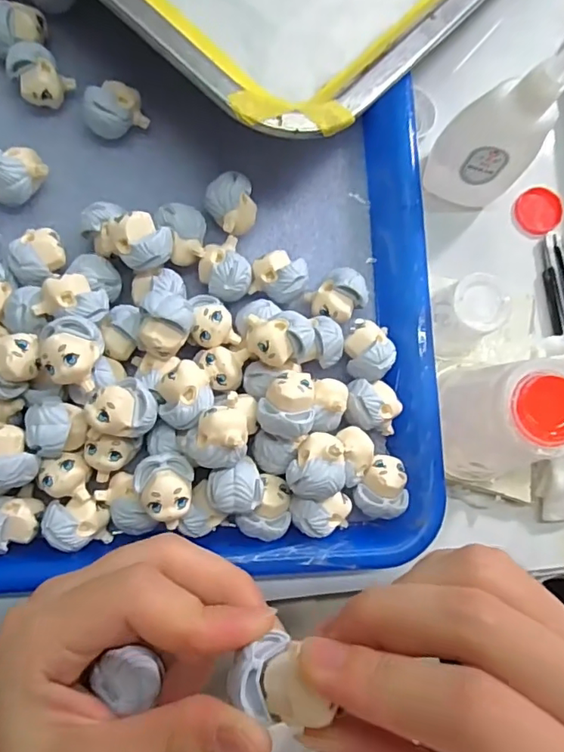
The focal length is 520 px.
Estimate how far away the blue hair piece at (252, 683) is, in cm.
14.4
